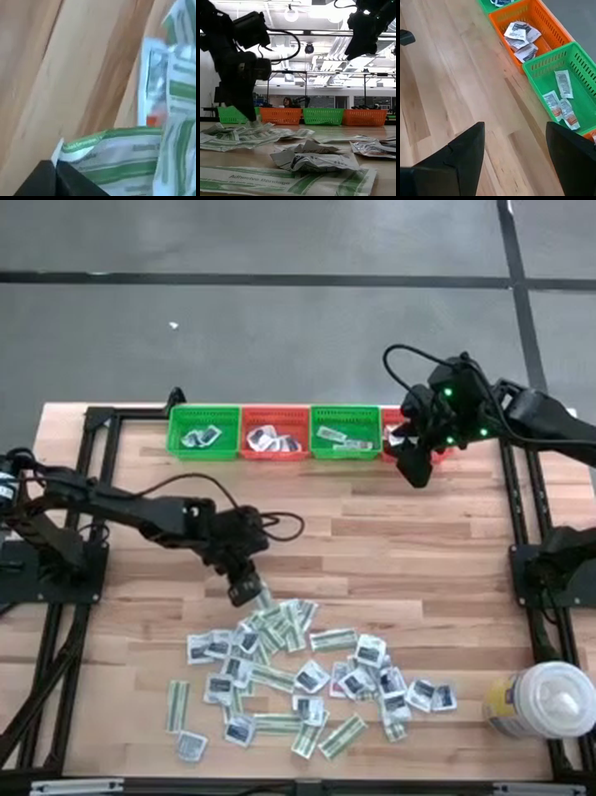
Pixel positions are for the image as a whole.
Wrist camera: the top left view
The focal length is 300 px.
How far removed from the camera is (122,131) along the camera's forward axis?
139 mm

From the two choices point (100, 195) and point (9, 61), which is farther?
point (9, 61)

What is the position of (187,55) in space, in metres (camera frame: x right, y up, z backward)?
(0.044, 0.021, -0.171)

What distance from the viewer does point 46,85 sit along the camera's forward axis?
128mm

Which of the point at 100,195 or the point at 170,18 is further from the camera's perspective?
the point at 170,18

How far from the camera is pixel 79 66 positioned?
138 mm

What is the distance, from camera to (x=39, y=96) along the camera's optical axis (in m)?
0.13

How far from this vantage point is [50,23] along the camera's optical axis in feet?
0.43

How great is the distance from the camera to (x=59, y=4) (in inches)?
5.36

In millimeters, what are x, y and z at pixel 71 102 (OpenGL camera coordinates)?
(-12, -2, -134)

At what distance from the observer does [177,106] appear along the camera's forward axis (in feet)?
0.53

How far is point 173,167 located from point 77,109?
0.188 ft

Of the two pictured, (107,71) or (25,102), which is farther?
(107,71)

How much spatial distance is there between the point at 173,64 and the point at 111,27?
3.8 cm

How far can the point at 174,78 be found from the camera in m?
0.16

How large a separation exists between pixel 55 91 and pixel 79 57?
0.02 metres

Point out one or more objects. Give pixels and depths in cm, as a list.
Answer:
- green-striped packet [120, 154]: 13.8 cm

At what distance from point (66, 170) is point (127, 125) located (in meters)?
0.06
